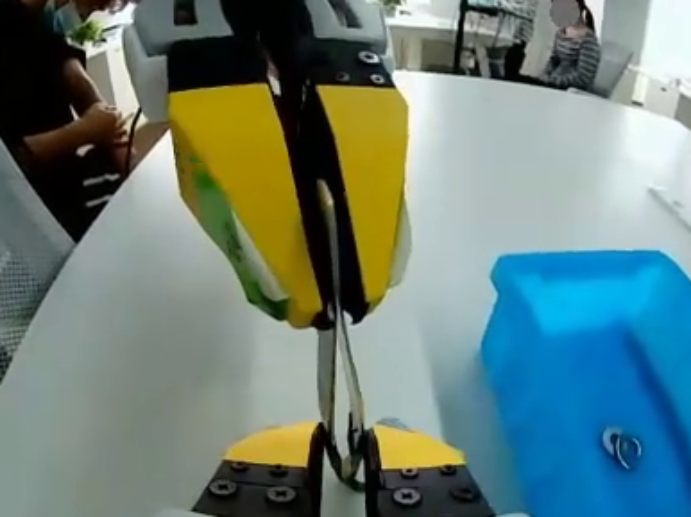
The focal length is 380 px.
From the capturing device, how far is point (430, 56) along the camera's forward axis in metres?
2.50

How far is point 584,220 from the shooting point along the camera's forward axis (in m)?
0.27

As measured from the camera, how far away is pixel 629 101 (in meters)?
3.04

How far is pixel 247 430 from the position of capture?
14.3cm

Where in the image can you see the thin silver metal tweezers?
(337,358)

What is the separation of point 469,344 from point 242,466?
13.4 centimetres

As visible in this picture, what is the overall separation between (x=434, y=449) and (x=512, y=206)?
241mm

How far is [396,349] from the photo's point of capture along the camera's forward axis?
0.18m

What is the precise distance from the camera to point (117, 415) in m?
0.14

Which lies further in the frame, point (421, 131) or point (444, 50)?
point (444, 50)

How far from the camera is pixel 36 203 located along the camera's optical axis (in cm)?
21.3

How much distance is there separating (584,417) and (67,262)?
1.094 ft

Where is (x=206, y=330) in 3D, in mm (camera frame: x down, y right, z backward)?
(37, -72, -185)

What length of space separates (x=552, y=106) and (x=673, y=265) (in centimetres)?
52.5

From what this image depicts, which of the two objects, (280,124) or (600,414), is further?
(600,414)

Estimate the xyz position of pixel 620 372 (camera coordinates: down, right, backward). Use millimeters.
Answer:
(61, 146, -156)

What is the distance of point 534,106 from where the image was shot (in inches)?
21.12

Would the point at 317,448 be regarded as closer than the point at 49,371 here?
Yes
